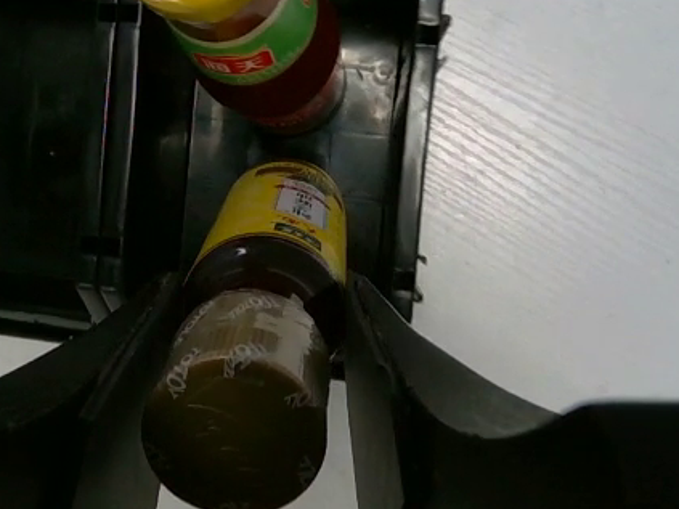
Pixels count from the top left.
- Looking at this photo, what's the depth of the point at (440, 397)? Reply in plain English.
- The scene depth at the point at (440, 397) is 8.0 centimetres.
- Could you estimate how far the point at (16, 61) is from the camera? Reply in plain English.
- Relative to the camera, the point at (16, 61) sits at a depth of 30.4 centimetres.
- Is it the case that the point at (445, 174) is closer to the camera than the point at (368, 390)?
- No.
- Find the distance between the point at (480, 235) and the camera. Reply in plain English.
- Measured from the camera, the point at (480, 235) is 30.8 centimetres away.
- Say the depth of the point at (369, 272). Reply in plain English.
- The camera sees the point at (369, 272) at a depth of 30.6 centimetres.
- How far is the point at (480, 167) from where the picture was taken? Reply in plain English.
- Relative to the camera, the point at (480, 167) sits at a depth of 30.4 centimetres.
